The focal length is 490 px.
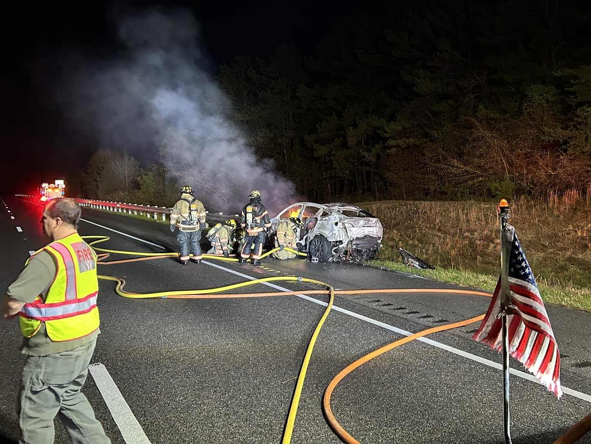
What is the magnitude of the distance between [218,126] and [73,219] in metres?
26.8

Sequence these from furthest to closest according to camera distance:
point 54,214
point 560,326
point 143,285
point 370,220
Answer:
point 370,220 > point 143,285 > point 560,326 > point 54,214

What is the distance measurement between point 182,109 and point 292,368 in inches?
841

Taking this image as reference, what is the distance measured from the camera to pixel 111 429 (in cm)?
362

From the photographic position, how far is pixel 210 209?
110 feet

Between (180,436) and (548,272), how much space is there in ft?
42.1

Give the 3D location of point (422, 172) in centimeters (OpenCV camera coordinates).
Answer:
(702, -272, 2654)

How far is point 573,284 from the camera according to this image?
12.3 meters

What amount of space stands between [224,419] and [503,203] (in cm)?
257

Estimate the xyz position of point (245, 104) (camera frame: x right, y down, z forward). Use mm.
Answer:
(-3292, -7743, 32204)

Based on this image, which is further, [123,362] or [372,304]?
[372,304]

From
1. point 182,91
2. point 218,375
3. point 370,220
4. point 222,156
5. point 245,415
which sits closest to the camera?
point 245,415

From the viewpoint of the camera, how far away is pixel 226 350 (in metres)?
5.35

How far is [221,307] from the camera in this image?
733 cm

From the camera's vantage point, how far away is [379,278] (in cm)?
972

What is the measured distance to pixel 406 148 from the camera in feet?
89.8

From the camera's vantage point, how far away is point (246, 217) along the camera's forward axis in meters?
11.4

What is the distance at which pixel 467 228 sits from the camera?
17.2 meters

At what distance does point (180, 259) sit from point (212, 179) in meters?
21.3

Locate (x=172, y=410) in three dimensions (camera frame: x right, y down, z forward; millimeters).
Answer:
(-980, 1501, 3933)

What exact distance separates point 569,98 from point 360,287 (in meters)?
14.7

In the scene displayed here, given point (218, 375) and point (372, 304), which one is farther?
point (372, 304)
